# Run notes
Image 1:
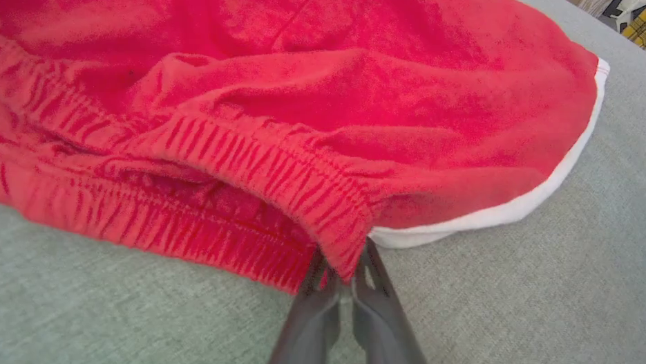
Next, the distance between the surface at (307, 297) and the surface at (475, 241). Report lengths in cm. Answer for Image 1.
About 9.8 centimetres.
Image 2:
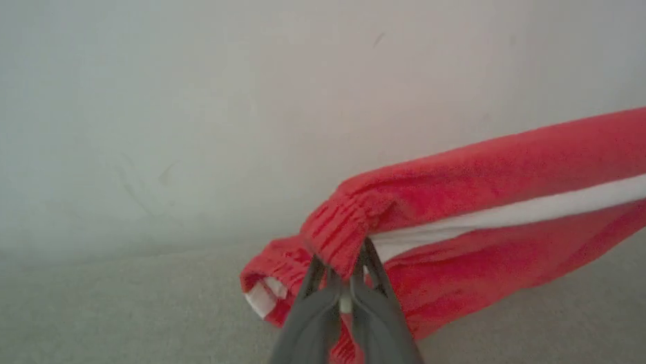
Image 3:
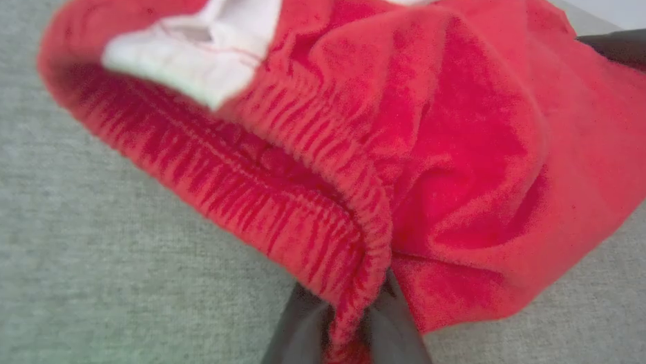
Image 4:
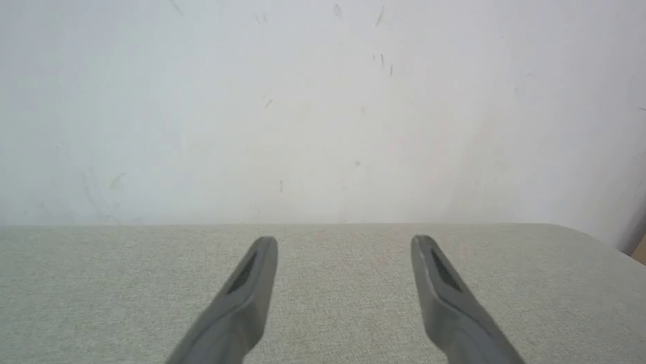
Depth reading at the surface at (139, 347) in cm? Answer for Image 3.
About 7.9 centimetres.
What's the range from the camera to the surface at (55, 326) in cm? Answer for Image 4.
About 24.0 centimetres.
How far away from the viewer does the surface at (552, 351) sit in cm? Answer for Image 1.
About 13.0 centimetres.
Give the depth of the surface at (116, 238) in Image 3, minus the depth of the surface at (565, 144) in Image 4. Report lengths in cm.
-59.0 centimetres.
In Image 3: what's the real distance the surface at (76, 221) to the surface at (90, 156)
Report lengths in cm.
About 1.8 centimetres.
